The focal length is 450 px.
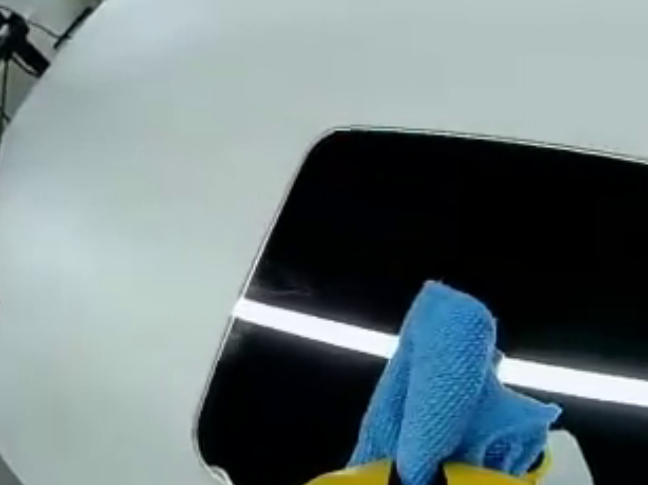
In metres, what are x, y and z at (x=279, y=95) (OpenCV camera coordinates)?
(-0.028, -0.086, 0.252)

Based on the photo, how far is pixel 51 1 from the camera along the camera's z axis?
10.617 ft

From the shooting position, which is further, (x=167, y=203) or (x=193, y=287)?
(x=167, y=203)

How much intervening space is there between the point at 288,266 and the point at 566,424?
12.1cm

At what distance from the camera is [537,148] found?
16.0 centimetres

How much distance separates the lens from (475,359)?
106 mm

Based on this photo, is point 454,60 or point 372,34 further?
point 372,34

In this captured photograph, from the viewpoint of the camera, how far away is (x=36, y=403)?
22.5cm

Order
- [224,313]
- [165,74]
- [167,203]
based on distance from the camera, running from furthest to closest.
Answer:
1. [165,74]
2. [167,203]
3. [224,313]

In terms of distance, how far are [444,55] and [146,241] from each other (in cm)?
19.2

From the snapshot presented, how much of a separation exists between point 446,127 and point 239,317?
12.2 cm

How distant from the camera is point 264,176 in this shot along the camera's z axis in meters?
0.223

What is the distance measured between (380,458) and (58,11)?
4.783 metres

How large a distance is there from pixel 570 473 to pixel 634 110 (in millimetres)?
153

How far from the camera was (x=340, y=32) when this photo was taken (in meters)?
0.264

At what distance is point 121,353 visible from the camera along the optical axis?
209 mm

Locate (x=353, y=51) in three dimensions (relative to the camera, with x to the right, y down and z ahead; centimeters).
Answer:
(1.5, -11.4, 24.7)

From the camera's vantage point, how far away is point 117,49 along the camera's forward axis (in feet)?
1.460

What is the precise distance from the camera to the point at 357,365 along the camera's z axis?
14.9cm

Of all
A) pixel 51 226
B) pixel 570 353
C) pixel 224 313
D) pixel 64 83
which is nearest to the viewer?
pixel 570 353

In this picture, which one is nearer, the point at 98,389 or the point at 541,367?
the point at 541,367

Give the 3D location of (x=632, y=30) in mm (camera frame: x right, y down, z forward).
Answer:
(159, -119, 177)

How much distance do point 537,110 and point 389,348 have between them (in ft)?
0.403
